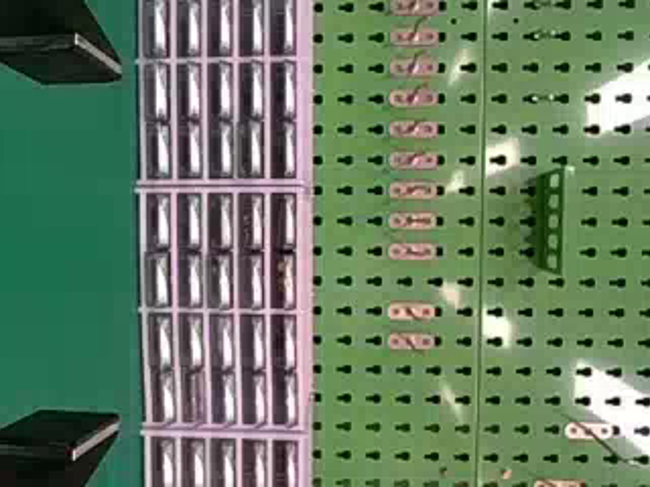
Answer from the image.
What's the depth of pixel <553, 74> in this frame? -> Pixel <553, 74> is at a depth of 692mm.
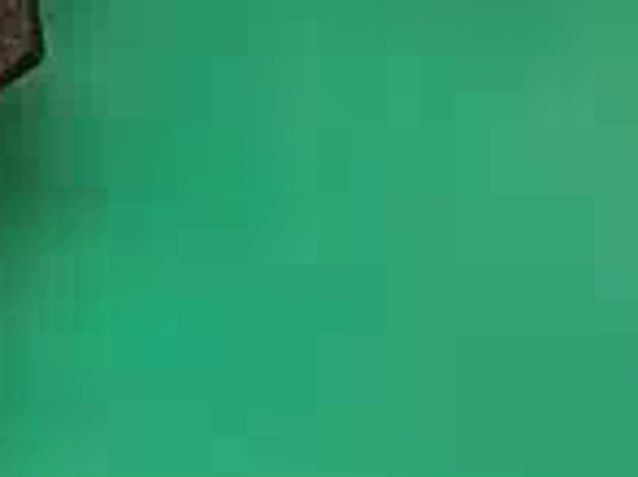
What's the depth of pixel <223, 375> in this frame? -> Pixel <223, 375> is at a depth of 288mm.
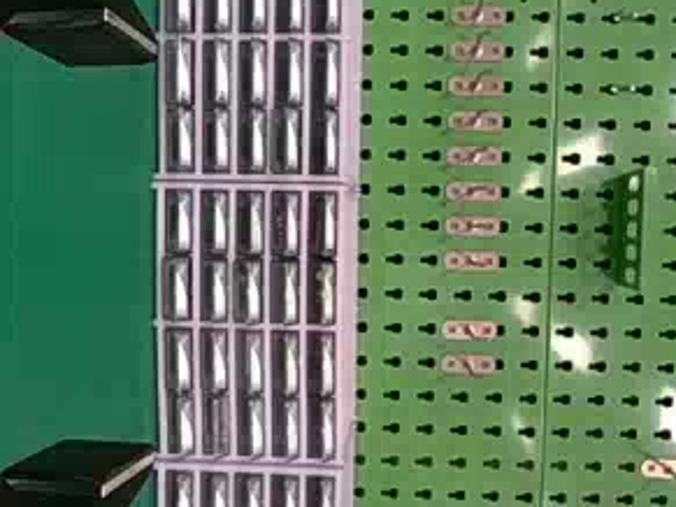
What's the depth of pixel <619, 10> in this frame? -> Pixel <619, 10> is at a depth of 655mm.
